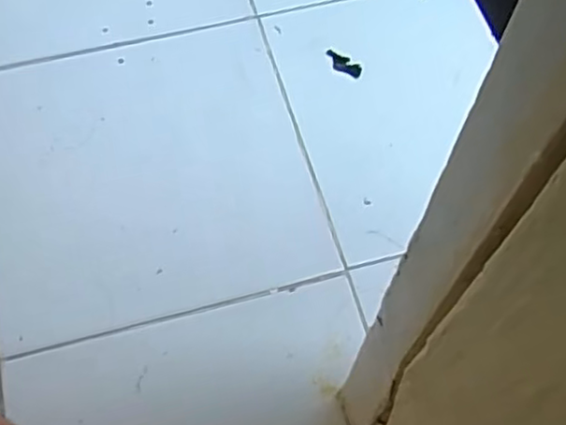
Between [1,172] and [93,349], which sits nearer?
[93,349]

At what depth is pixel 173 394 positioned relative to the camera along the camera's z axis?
537 millimetres

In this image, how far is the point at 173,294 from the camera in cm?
57.4

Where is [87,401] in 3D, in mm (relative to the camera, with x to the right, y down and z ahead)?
(-153, 147, 531)

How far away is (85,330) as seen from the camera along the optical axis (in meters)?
0.56

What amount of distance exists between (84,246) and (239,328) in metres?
0.16

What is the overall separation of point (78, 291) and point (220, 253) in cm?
12.4

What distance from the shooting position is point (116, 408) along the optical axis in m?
0.53

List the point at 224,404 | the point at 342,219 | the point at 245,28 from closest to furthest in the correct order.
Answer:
the point at 224,404 < the point at 342,219 < the point at 245,28

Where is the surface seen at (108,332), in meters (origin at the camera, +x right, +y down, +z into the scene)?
(-0.144, 0.099, 0.559)

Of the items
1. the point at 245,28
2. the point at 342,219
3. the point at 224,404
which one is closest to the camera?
the point at 224,404

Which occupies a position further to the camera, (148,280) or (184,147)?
(184,147)

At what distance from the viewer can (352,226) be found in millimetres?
608

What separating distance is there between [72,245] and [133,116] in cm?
14.1

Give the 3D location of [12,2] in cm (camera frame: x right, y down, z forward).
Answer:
(-34.4, -26.7, 86.2)

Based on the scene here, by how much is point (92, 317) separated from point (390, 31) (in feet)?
1.32

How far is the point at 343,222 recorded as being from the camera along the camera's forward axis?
610mm

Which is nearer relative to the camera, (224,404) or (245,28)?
(224,404)

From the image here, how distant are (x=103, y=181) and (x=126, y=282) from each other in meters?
0.10

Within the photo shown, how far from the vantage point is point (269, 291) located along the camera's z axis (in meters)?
0.58

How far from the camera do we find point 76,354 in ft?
1.80

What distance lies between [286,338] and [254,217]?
0.11 meters

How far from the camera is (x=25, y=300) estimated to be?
57.4 cm
